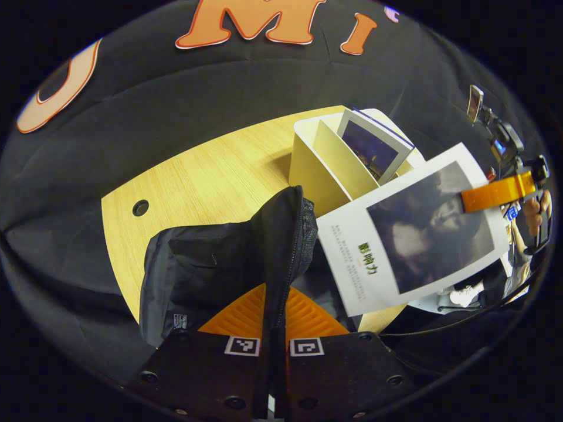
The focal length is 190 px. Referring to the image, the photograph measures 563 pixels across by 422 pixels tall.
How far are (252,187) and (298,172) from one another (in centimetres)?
13.4

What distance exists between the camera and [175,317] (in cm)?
23.4

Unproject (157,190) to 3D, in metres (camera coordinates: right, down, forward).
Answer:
(-0.352, -0.068, 0.449)

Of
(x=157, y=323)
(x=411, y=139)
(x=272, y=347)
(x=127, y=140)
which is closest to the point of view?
(x=272, y=347)

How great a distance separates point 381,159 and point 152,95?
0.526 meters

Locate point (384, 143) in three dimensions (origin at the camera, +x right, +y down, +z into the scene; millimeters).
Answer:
(205, -151, 310)

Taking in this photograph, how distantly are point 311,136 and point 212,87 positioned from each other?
29.1cm

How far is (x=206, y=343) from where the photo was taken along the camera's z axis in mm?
58

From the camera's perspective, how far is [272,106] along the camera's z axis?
54.8 centimetres

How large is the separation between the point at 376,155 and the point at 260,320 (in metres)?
0.388

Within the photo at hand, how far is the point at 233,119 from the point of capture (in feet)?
1.692

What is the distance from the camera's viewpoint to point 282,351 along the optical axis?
62mm

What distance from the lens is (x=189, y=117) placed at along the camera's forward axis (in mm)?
399

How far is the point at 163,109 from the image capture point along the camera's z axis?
1.053 ft

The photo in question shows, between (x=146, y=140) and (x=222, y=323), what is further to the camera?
(x=146, y=140)

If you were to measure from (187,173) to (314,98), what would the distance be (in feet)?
1.855

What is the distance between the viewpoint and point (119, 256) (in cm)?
34.0

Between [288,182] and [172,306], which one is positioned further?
[288,182]

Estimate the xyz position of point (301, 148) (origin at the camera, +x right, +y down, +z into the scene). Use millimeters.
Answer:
(40, -142, 357)

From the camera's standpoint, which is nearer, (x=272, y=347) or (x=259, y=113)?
(x=272, y=347)

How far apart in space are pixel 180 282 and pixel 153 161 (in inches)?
16.43

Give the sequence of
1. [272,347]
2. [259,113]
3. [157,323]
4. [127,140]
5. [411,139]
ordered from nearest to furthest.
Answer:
1. [272,347]
2. [157,323]
3. [127,140]
4. [259,113]
5. [411,139]

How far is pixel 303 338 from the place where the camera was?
0.235 feet
